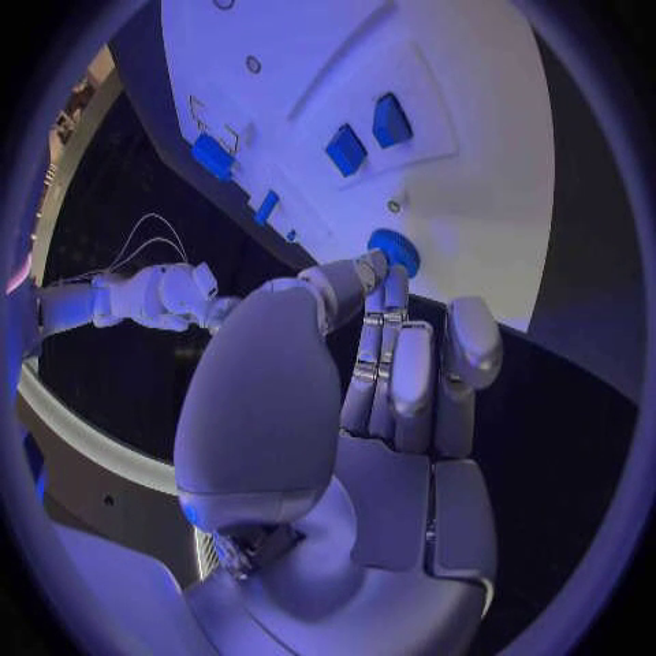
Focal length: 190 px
depth to point x=324, y=183 = 158 mm
estimated depth of point x=431, y=189 = 98 mm
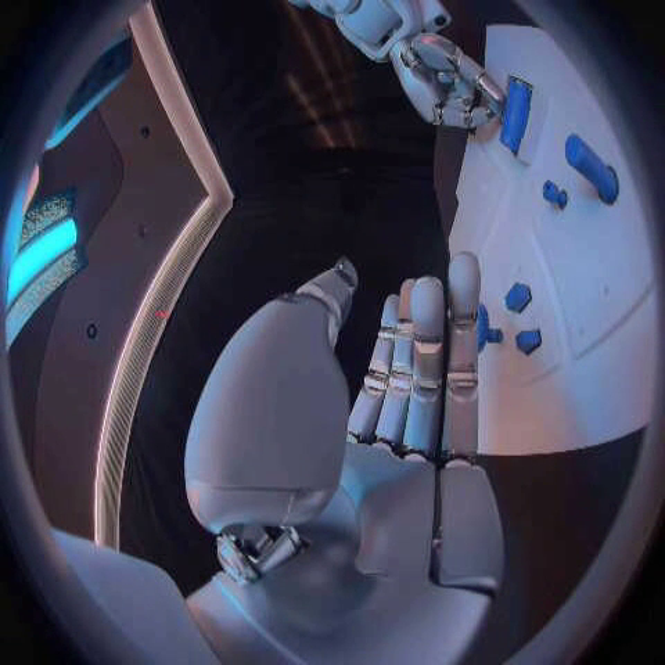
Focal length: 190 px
depth to point x=281, y=183 = 1223 mm
estimated depth of point x=498, y=299 = 171 mm
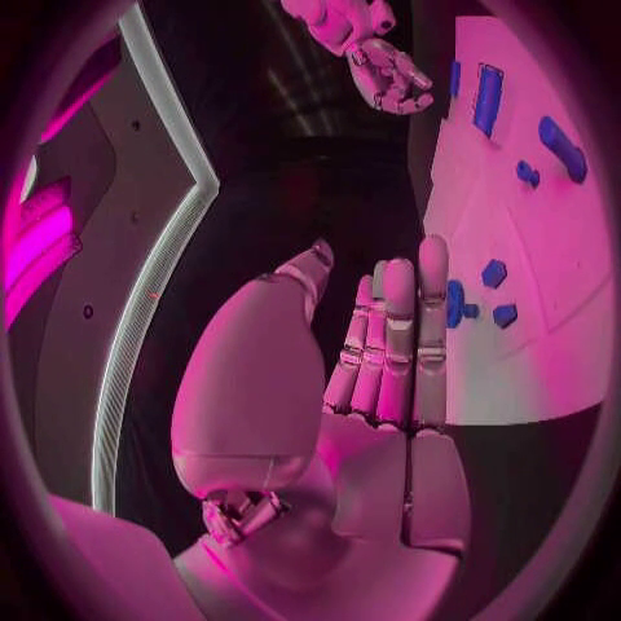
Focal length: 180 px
depth to point x=188, y=267 = 1073 mm
estimated depth of point x=180, y=166 = 1035 mm
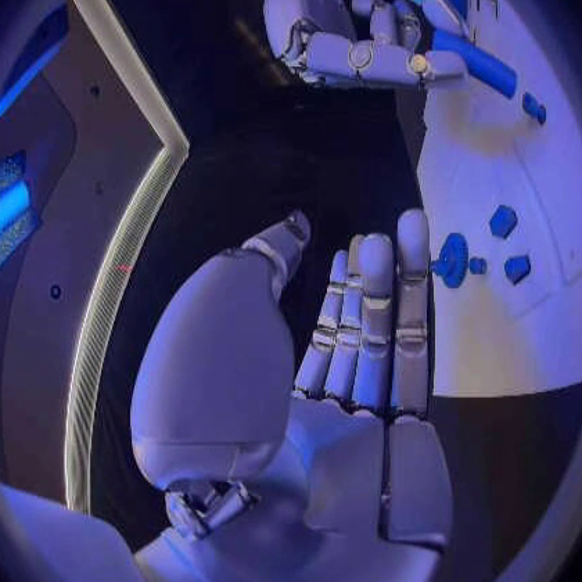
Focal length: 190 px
depth to point x=209, y=161 = 1108 mm
estimated depth of point x=164, y=196 = 1192 mm
